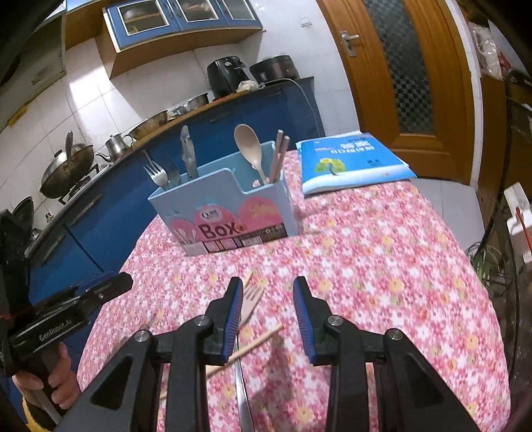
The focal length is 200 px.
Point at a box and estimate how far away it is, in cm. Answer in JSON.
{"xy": [216, 212], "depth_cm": 24.7}
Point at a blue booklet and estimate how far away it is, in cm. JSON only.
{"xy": [353, 159], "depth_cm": 35.7}
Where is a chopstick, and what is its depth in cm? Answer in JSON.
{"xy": [211, 369], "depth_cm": 15.7}
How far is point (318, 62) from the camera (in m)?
1.040
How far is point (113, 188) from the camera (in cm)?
52.9
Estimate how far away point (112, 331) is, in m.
0.230
